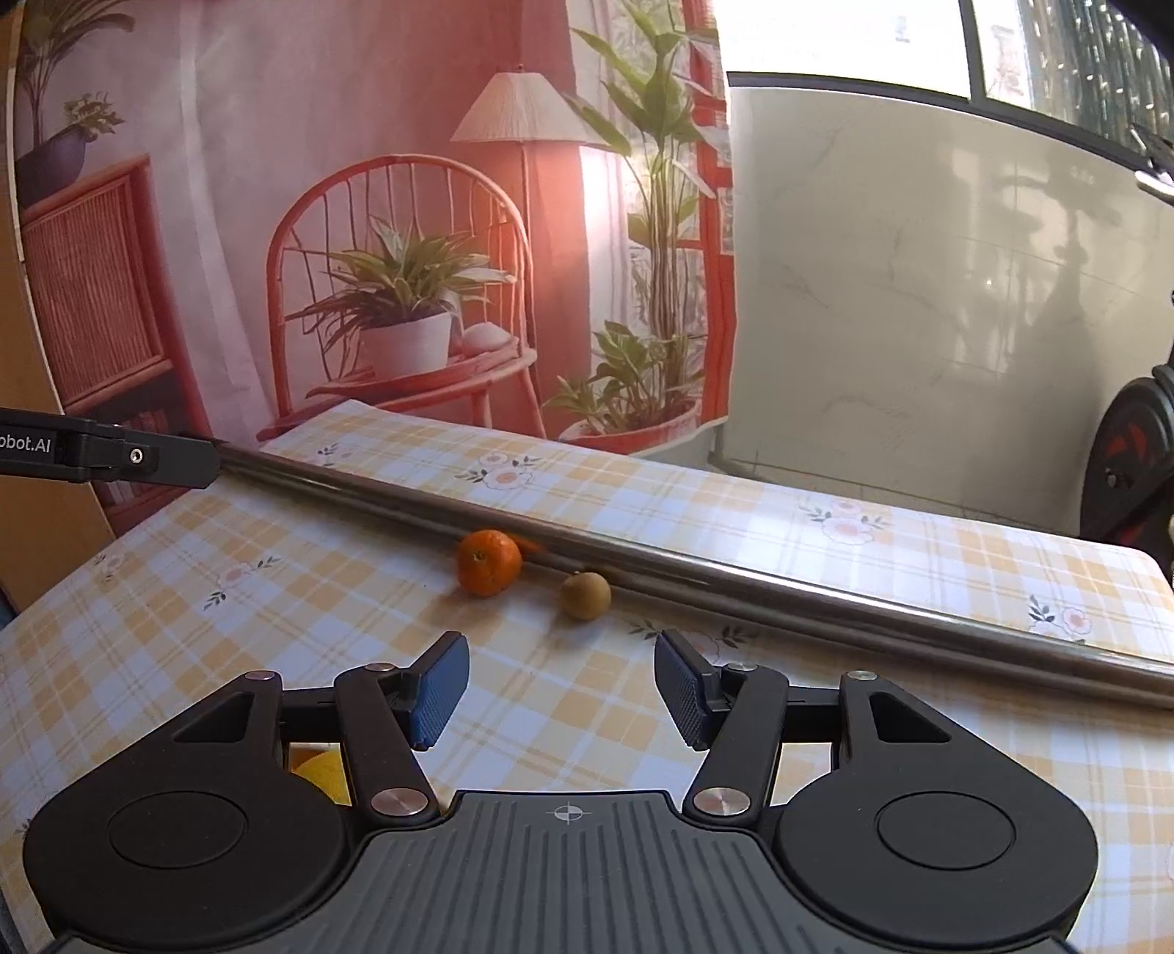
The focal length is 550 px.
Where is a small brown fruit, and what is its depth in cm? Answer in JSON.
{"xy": [585, 594], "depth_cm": 28.9}
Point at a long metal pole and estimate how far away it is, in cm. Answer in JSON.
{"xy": [813, 610], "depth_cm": 26.0}
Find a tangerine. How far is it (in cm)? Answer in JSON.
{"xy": [486, 555], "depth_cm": 30.7}
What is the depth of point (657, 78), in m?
0.75
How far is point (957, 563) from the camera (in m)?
0.30
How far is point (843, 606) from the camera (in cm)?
25.2
